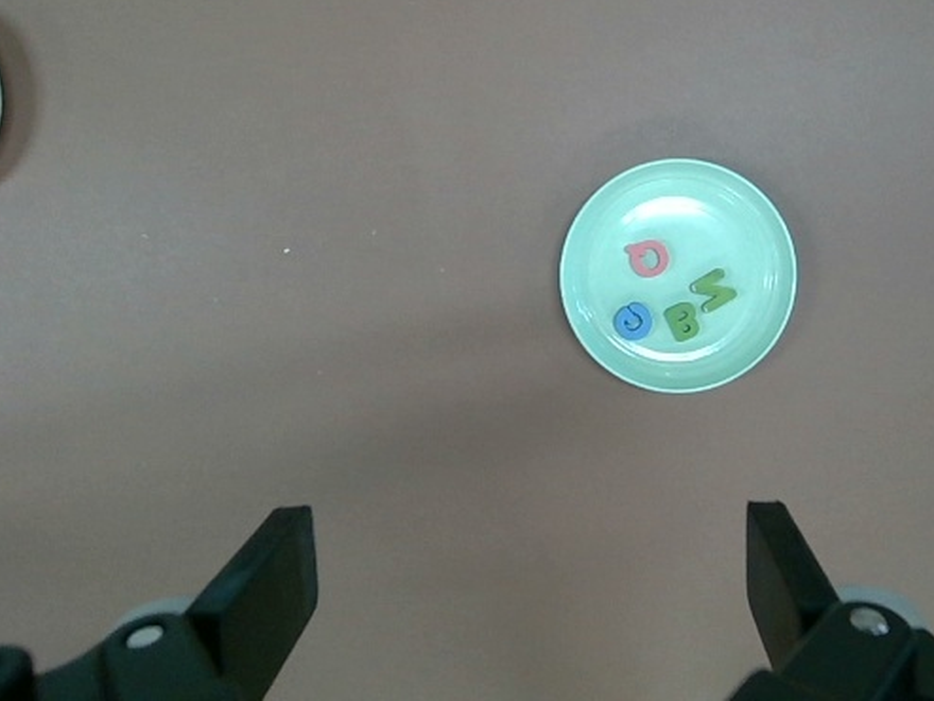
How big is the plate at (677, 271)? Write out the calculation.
Real size ≈ 19.7 cm
Edge pixels: (560, 275), (795, 275)
Apparent size = 795 - 560 = 235 px
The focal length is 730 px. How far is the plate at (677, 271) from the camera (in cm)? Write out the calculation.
Depth = focal length * real size / apparent size = 730 * 19.7 / 235 = 61.2 cm
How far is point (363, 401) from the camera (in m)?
0.661
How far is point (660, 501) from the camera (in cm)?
65.1
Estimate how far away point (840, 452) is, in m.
0.638
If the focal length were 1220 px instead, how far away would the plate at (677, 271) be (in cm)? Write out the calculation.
Depth = focal length * real size / apparent size = 1220 * 19.7 / 235 = 102.3 cm
